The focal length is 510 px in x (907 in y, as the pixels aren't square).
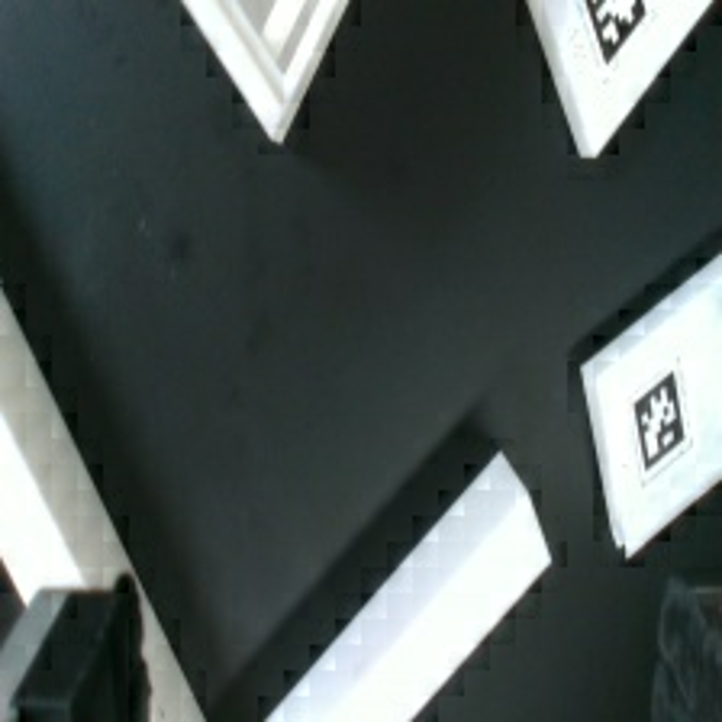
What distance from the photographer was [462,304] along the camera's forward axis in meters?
0.224

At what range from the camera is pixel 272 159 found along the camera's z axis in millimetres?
207

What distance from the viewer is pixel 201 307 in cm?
21.0

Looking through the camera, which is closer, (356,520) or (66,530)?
(66,530)

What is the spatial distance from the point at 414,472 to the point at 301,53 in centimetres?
11.9

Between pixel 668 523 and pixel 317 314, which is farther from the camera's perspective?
pixel 668 523

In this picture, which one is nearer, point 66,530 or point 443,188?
point 66,530

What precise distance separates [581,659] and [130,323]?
225 mm

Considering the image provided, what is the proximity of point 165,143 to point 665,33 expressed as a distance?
0.665ft

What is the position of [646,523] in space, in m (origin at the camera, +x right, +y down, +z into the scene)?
(0.128, 0.043, 0.234)

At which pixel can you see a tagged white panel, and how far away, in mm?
(662, 404), 228 mm

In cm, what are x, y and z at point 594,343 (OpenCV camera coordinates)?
(10.4, -0.3, 23.3)

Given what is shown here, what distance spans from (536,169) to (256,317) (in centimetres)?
12.5

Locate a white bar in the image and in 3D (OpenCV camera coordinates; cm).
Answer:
[420,597], at (2.3, 5.7, 21.1)

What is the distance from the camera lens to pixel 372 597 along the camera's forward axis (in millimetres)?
233

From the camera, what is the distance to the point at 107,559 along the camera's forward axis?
20.3 cm

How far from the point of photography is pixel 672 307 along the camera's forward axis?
0.747 feet

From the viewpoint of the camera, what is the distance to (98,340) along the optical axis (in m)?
0.206

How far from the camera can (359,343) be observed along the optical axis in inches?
8.65
